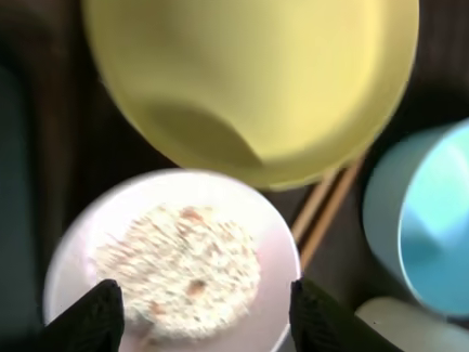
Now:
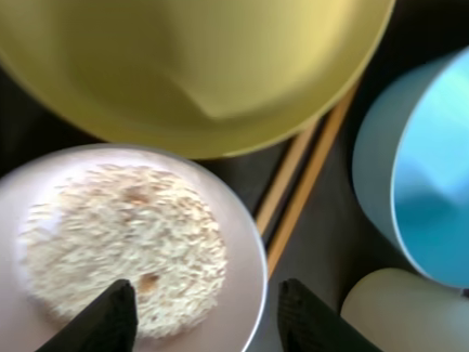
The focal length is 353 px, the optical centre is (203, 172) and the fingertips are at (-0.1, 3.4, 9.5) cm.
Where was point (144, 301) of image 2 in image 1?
[189, 303]
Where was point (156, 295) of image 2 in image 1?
[200, 298]
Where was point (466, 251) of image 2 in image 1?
[452, 286]
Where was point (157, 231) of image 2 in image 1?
[206, 244]
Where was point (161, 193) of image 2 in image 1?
[213, 213]
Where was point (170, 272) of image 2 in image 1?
[214, 280]
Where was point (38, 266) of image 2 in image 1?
[103, 266]
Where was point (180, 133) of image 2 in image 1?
[234, 166]
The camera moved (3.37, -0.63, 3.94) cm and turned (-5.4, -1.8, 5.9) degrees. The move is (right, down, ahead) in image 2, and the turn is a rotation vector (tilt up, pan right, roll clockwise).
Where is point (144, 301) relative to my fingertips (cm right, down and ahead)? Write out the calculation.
In image 1: (189, 303)
Lens distortion: small
With the camera's turn undone = (189, 303) rotated by (5.4, 1.8, -5.9) degrees = (212, 267)
Parallax in x = 212 - 144 = 68 px
Pixels from centre = 212 - 203 = 9 px
Depth = (focal length × move right - pixels from centre × move ahead) / parallax = (353 × 3.37 - 9 × 3.94) / 68 = (1189.61 - 35.46) / 68 = 1154.15 / 68 = 17.0 cm
Right of the camera = (x - centre x) × depth / focal length = (144 - 203) × 17.0 / 353 = -2.8 cm
Down from the camera = (y - centre y) × depth / focal length = (301 - 172) × 17.0 / 353 = 6.2 cm
Offset = (right, down, depth) - fingertips = (-2.8, 6.2, 17.0) - (-0.1, 3.4, 9.5) = (-2.7, 2.8, 7.5) cm
Between the fingers? no
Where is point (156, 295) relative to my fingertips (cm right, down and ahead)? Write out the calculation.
In image 1: (200, 298)
Lens distortion: small
With the camera's turn undone = (200, 298) rotated by (5.4, 1.8, -5.9) degrees = (222, 261)
Parallax in x = 222 - 156 = 66 px
Pixels from centre = 222 - 203 = 19 px
Depth = (focal length × move right - pixels from centre × move ahead) / parallax = (353 × 3.37 - 19 × 3.94) / 66 = (1189.61 - 74.86) / 66 = 1114.75 / 66 = 16.9 cm
Right of the camera = (x - centre x) × depth / focal length = (156 - 203) × 16.9 / 353 = -2.3 cm
Down from the camera = (y - centre y) × depth / focal length = (295 - 172) × 16.9 / 353 = 5.9 cm
Offset = (right, down, depth) - fingertips = (-2.3, 5.9, 16.9) - (-0.1, 3.4, 9.5) = (-2.2, 2.5, 7.4) cm
Between the fingers? no
